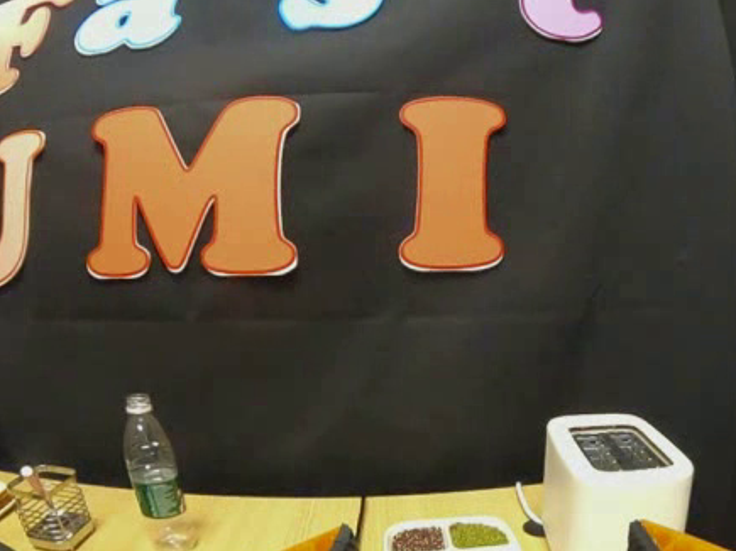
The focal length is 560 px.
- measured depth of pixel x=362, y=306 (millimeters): 870
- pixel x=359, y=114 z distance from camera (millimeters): 873
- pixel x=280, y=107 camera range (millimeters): 871
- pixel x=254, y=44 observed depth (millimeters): 878
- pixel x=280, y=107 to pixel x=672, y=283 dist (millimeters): 760
